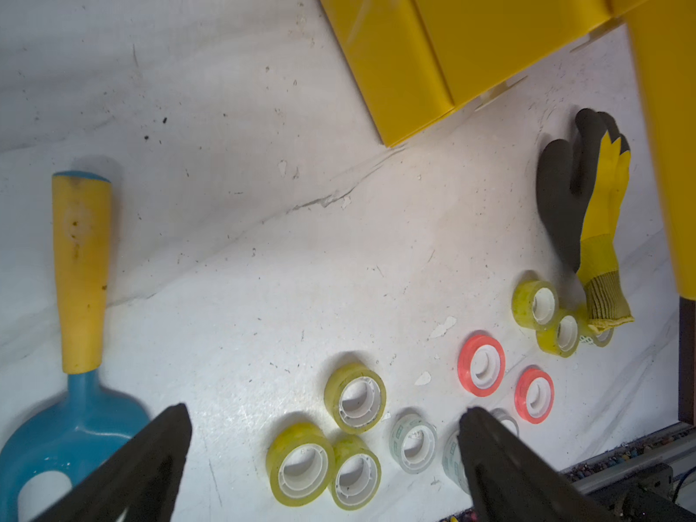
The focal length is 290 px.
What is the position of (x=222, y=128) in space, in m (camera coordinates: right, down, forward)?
(-0.087, -0.086, 0.196)

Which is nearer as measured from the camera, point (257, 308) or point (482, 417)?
point (482, 417)

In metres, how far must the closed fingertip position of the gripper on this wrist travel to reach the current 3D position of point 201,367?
0.14

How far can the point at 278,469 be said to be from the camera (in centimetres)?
19.8

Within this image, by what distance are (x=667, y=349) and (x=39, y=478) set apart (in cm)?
71.3

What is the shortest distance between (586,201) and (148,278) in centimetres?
40.3

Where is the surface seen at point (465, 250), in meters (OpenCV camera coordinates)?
(0.112, -0.010, 0.292)

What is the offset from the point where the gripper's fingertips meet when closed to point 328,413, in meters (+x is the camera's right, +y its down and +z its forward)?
(-0.010, 0.062, 0.136)

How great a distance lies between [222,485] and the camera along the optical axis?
7.83 inches

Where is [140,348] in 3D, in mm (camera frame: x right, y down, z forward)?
(-131, 52, 177)

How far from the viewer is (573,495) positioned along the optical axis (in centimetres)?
6.7

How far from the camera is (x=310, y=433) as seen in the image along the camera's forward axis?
0.21 meters

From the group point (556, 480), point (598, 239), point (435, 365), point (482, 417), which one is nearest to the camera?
point (556, 480)

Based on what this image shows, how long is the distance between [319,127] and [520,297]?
25.6 centimetres

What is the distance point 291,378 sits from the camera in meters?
0.22

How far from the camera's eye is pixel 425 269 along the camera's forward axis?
0.893ft

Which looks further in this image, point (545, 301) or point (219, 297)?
point (545, 301)

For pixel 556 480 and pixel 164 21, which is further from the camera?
pixel 164 21

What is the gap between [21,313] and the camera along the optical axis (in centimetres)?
15.1

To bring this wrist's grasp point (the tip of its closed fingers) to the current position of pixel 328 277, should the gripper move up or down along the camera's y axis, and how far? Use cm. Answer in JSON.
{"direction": "up", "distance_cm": 3.7}

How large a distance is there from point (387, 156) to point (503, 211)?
14.5 centimetres

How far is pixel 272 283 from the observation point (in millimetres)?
212

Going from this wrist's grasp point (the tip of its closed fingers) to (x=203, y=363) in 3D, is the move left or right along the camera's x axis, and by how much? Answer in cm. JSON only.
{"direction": "left", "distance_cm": 9.1}

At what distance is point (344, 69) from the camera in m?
0.23

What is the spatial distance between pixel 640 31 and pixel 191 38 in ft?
0.76

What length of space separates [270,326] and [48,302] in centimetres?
12.9

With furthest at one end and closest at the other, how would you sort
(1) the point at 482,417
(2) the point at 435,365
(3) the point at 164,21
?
(2) the point at 435,365 → (3) the point at 164,21 → (1) the point at 482,417
